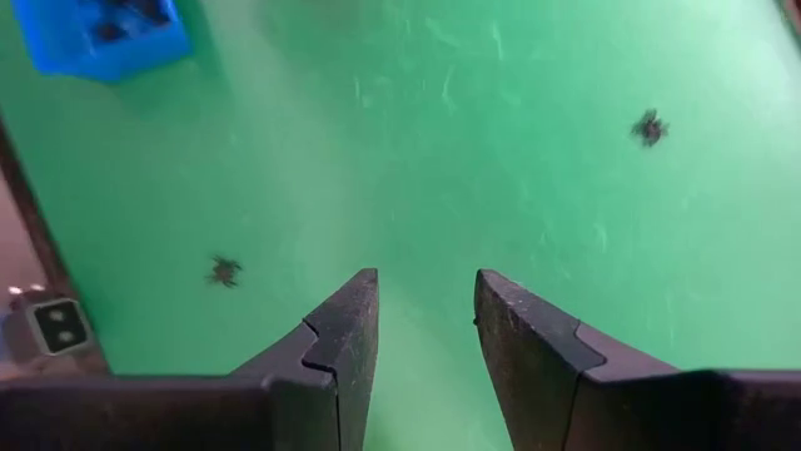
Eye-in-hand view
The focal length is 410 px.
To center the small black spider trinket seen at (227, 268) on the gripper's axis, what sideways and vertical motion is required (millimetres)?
left by 167, down by 109
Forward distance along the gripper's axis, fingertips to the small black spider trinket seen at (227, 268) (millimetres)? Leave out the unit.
233
